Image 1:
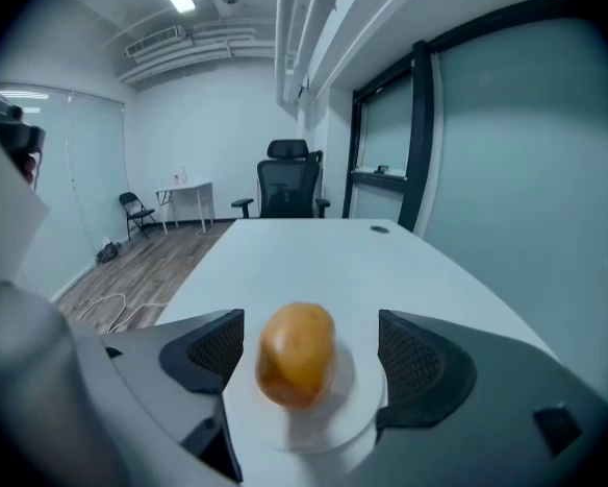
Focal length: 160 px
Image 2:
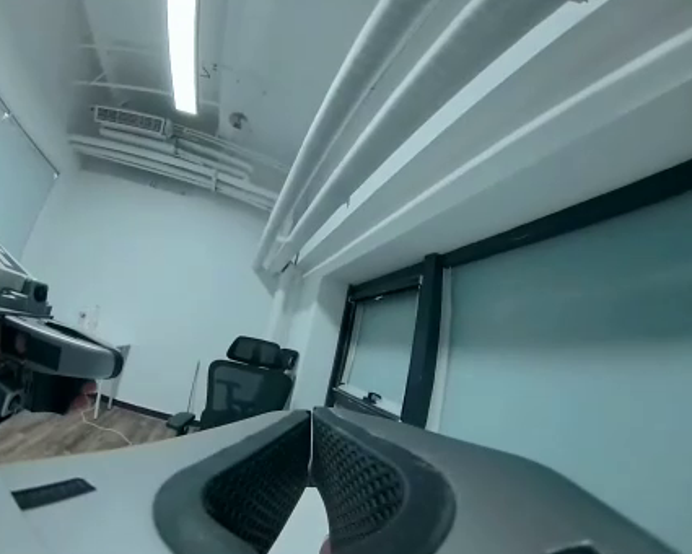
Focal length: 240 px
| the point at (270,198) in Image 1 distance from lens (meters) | 1.31 |
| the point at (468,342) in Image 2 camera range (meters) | 1.07 |
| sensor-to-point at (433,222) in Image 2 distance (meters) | 1.04 |
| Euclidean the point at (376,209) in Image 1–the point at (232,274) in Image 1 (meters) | 1.36 |
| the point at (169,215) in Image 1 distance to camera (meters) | 2.42 |
